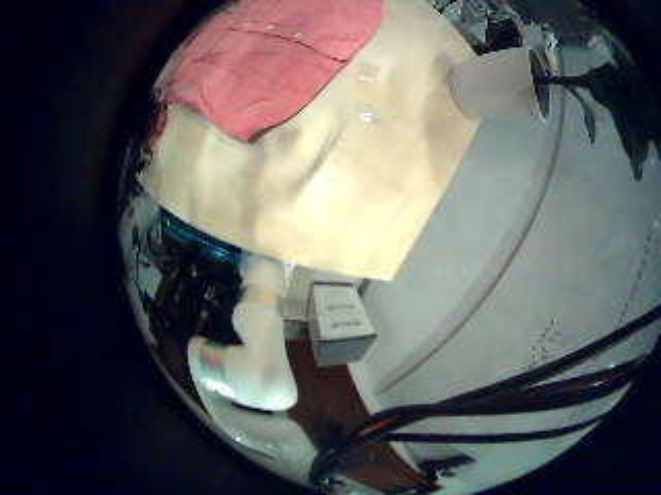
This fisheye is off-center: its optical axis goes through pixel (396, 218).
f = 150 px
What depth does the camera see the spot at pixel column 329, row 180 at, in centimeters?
27.9 cm.

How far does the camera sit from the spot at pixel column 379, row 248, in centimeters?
39.8 cm.

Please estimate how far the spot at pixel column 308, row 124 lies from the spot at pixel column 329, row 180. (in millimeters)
110 mm.

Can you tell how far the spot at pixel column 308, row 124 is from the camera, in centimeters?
22.2 cm.

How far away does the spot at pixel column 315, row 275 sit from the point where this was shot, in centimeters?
111.3 cm.

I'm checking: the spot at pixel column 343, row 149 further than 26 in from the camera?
Nope.

